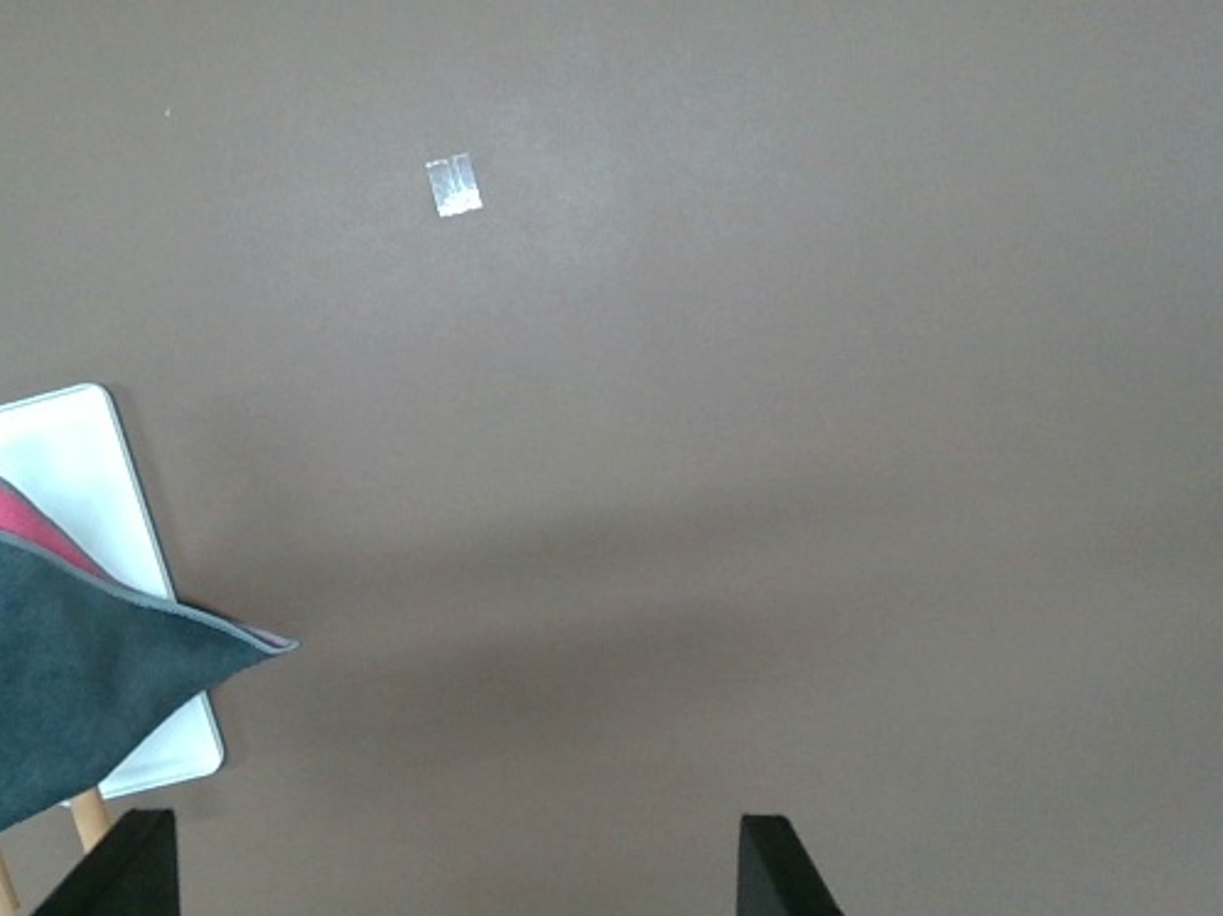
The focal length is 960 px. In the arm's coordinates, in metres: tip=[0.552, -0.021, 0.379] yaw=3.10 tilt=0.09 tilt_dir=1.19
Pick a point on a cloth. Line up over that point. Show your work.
Cloth: at (1, 671)
Where the gripper would land: (525, 467)
Gap right in the picture ~ -0.242 m
Gap up in the picture ~ -0.072 m
Picture right, in the arm's axes = (cos(yaw), sin(yaw)) = (cos(3.10), sin(3.10)) = (-0.999, 0.042)
Picture up, in the arm's axes = (-sin(yaw), cos(yaw)) = (-0.042, -0.999)
Move = gap right * picture right + gap up * picture up = -0.242 * (-0.999, 0.042) + (-0.072) * (-0.042, -0.999) = (0.245, 0.062) m
Goal = tip + move = (0.552, -0.021) + (0.245, 0.062) = (0.797, 0.041) m
Distance to move = sqrt(0.245**2 + 0.062**2) = 0.253 m
Already lined up (within 0.02 m)? 0.253 >= 0.02, so no
